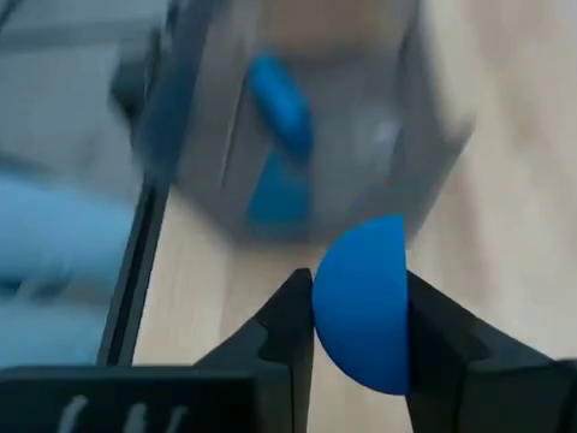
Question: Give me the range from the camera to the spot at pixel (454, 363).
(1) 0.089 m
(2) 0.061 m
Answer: 2

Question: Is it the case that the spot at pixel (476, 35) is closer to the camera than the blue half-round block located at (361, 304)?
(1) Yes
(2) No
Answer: 2

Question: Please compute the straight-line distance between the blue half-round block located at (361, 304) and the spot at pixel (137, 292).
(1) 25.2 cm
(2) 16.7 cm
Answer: 2

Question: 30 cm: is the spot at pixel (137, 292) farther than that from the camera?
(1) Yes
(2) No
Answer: 2

